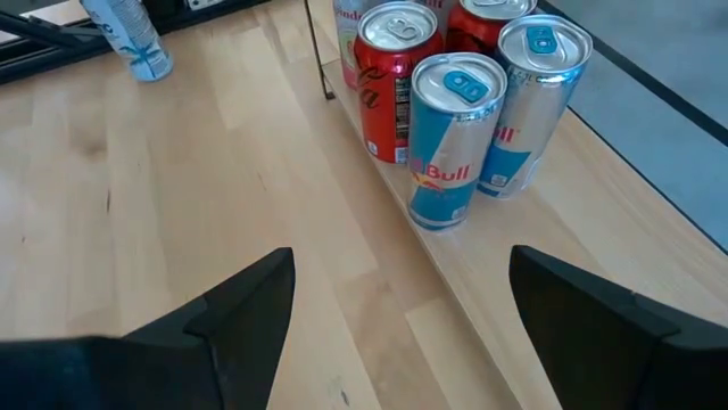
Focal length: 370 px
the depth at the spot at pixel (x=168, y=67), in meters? About 0.507 meters
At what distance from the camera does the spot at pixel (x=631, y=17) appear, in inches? About 72.3 inches
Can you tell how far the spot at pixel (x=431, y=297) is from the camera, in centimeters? About 32.2 centimeters
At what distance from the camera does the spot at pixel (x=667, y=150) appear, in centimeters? About 139.4 centimeters
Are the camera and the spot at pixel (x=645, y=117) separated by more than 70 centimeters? Yes
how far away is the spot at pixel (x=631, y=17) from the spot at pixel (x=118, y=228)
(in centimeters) About 236.2 centimeters
